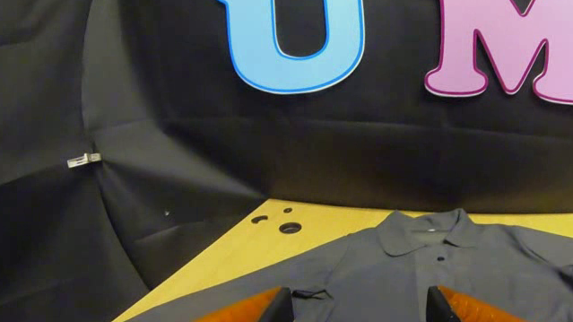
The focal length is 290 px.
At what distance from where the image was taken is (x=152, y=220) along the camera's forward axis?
2.598 ft

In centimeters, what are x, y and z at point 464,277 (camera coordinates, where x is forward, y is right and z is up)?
(36.5, 27.5, -22.1)

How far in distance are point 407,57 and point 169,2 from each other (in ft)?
2.023

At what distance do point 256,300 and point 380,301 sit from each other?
31.1 cm

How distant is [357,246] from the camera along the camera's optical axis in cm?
52.3

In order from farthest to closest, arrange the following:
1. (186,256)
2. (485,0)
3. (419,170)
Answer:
(186,256)
(419,170)
(485,0)

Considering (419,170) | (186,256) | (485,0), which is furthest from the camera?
(186,256)

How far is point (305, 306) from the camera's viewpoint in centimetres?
38.0

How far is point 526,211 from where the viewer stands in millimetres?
476

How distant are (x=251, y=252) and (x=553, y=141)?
2.187 ft

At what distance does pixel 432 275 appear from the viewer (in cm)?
39.3

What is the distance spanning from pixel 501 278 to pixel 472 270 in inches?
2.26

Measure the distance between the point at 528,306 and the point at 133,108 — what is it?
1.019 meters

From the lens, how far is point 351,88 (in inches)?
20.16

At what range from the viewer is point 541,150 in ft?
1.291

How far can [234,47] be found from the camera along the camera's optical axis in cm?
57.2

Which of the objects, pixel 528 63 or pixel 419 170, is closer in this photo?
pixel 528 63

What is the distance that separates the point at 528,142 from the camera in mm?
400

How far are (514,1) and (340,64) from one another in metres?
0.347

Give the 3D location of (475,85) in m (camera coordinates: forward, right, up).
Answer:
(0.400, 0.317, 0.153)

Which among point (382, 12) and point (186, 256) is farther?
point (186, 256)

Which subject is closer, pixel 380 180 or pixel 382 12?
pixel 382 12

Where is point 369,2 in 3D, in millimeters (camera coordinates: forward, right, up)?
(420, 127, 320)
